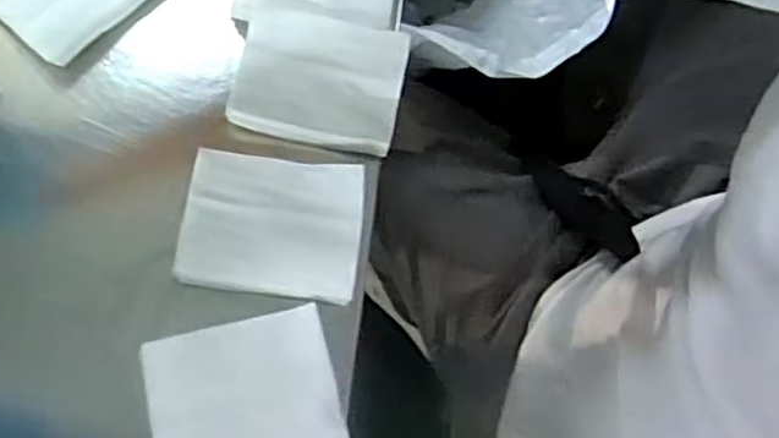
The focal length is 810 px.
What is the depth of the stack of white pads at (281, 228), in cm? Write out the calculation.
Edge pixels: (182, 214), (364, 240)
Physical size ~ 9.6 cm
Size in the image = sqrt((364 - 182)**2 + (240 - 214)**2) = 184 px
Depth = focal length * physical size / size in the image = 810 * 9.6 / 184 = 42.3 cm
